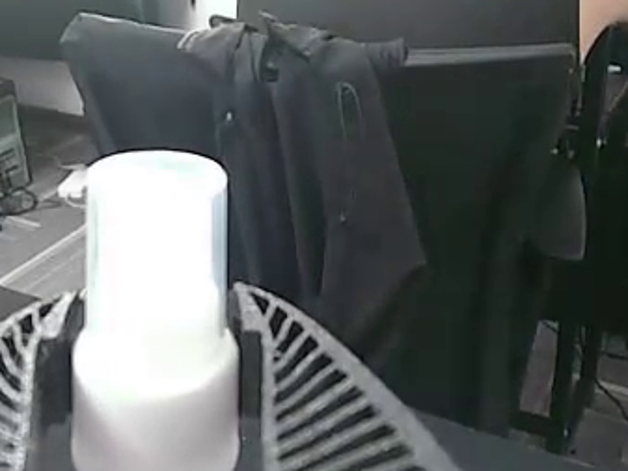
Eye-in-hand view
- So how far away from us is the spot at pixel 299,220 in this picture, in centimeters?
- roughly 66 centimeters
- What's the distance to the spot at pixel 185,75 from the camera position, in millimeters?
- roughly 639 millimeters
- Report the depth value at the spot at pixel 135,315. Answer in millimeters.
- roughly 115 millimeters
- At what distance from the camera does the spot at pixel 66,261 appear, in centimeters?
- roughly 193 centimeters
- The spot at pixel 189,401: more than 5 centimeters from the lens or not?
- yes
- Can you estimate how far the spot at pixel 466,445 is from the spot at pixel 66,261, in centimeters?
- roughly 156 centimeters
